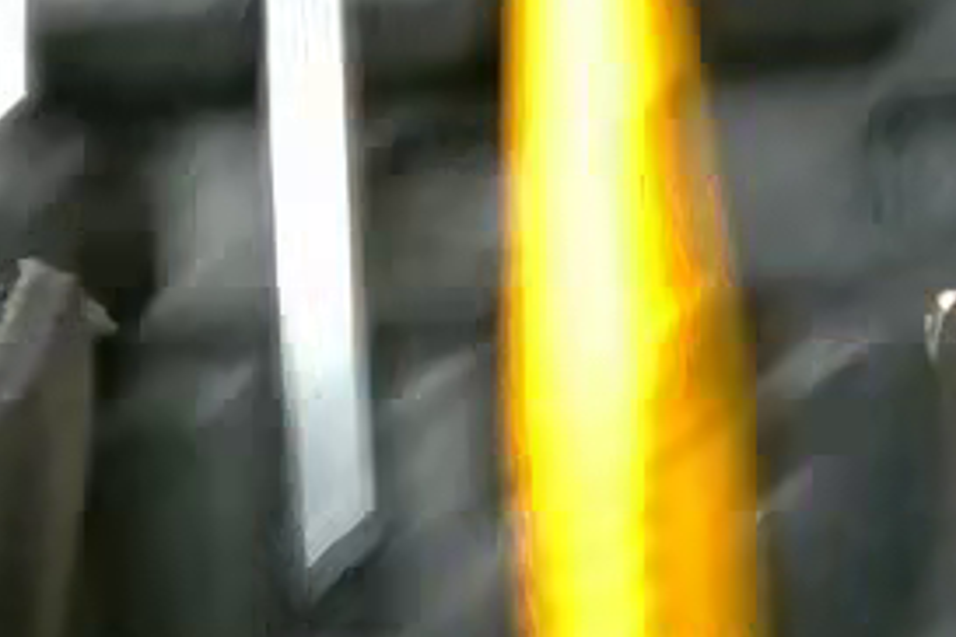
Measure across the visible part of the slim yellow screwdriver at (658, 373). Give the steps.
Actual size ≈ 2.0 cm
Opposite edges: (503, 382), (751, 369)
Apparent size = √((751 - 503)² + (382 - 369)²) = 248 px
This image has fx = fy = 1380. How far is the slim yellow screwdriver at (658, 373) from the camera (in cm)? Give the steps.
Depth = focal length × actual size / apparent size = 1380 × 2.0 / 248 = 11.1 cm
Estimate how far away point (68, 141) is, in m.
0.119
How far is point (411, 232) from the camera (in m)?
0.113
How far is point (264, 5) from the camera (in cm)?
11.9
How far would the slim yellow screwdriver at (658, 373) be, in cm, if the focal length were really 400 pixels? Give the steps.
Depth = focal length × actual size / apparent size = 400 × 2.0 / 248 = 3.2 cm
